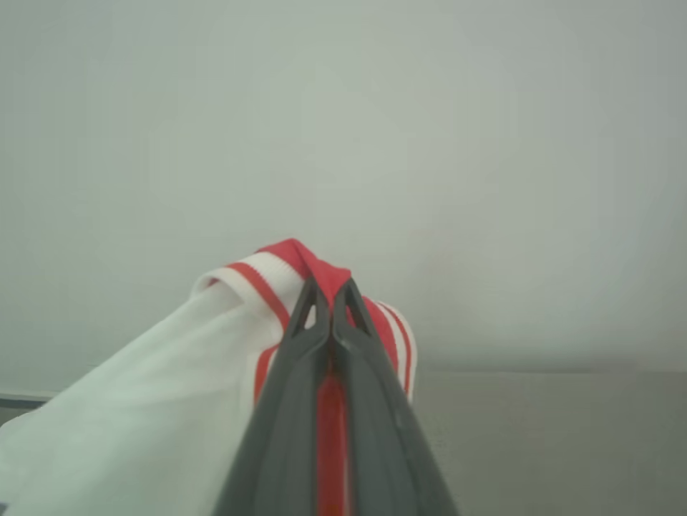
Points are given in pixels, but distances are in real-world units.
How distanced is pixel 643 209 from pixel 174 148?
753 millimetres

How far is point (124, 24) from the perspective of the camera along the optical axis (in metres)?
0.41

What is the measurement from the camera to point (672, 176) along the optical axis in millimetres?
577

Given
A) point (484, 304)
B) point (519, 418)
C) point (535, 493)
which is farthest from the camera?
point (484, 304)

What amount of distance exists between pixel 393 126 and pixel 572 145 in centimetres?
27.1

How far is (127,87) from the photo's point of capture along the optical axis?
1.445 ft

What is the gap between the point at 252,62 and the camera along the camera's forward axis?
44.2cm

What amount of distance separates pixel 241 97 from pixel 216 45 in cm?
6.5

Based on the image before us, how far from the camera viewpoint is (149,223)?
529 mm

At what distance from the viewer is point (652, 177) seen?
574mm

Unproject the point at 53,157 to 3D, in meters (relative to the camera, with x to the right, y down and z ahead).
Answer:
(-0.420, -0.147, 0.467)

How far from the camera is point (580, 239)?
620mm

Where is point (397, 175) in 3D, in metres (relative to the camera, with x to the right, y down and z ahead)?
(0.080, -0.122, 0.533)

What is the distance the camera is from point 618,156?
551 millimetres

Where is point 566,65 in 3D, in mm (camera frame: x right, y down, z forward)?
(296, -255, 482)

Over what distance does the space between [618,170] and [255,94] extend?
0.56 metres

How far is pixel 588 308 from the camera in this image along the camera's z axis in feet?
2.32

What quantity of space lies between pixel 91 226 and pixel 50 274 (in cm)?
13.5

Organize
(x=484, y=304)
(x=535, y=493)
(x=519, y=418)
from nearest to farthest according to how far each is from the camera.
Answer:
1. (x=535, y=493)
2. (x=519, y=418)
3. (x=484, y=304)

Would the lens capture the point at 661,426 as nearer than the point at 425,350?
Yes

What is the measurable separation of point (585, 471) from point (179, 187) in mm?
675

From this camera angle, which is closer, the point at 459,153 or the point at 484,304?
the point at 459,153

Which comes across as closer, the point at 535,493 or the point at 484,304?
the point at 535,493
